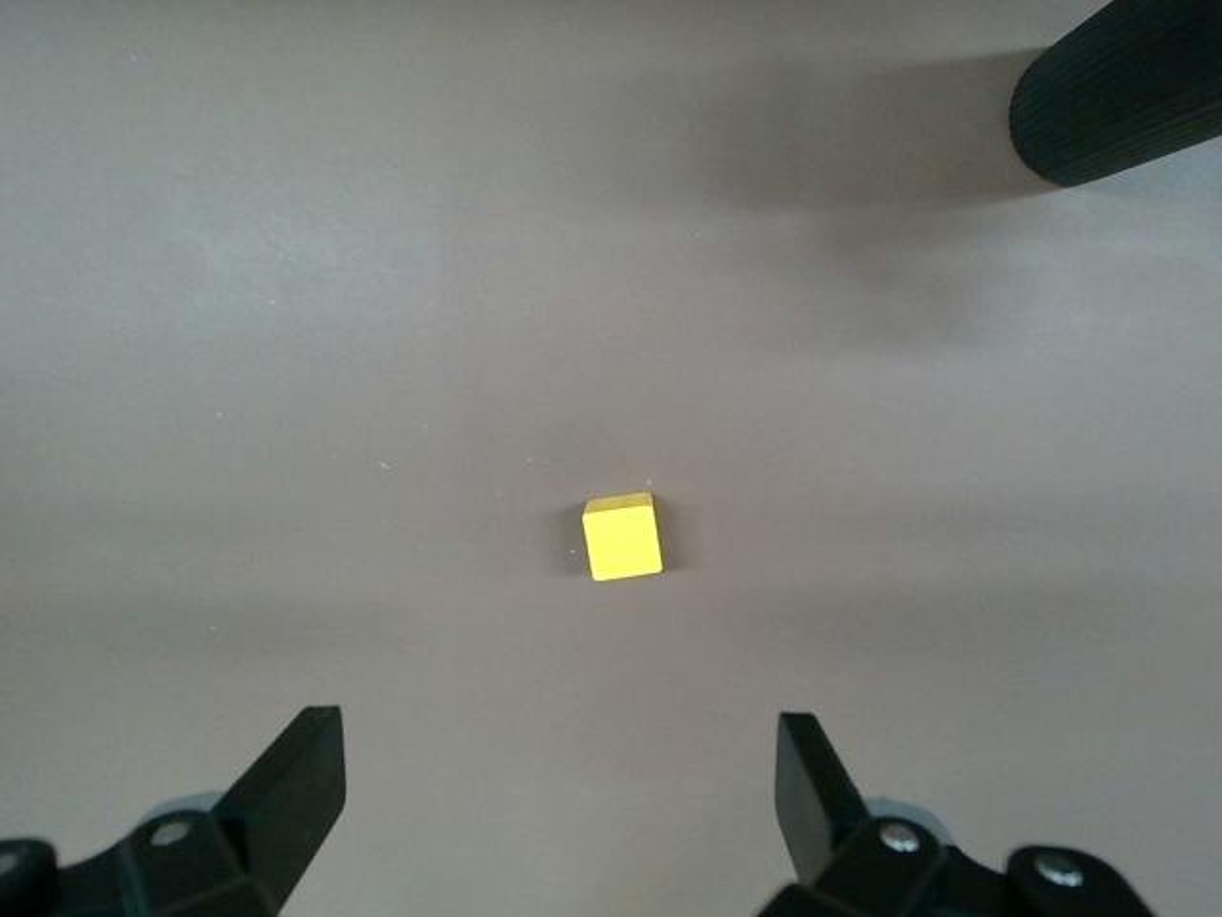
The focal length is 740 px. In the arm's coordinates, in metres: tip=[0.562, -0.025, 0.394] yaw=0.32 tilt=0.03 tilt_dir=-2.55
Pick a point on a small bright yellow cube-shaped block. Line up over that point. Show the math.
Small bright yellow cube-shaped block: pixel (621, 524)
Where the gripper would land: (612, 475)
Offset right in the picture ~ 0.008 m
Offset up in the picture ~ -0.027 m
Picture right, in the arm's axes = (cos(yaw), sin(yaw)) = (cos(0.32), sin(0.32)) = (0.949, 0.315)
Picture up, in the arm's axes = (-sin(yaw), cos(yaw)) = (-0.315, 0.949)
Move = offset right * picture right + offset up * picture up = 0.008 * (0.949, 0.315) + (-0.027) * (-0.315, 0.949) = (0.016, -0.023) m
New position = tip + move = (0.562, -0.025) + (0.016, -0.023) = (0.578, -0.048) m
Distance to move = sqrt(0.016**2 + (-0.023)**2) = 0.028 m
Lined up before the move (within 0.02 m)? 0.028 >= 0.02, so no
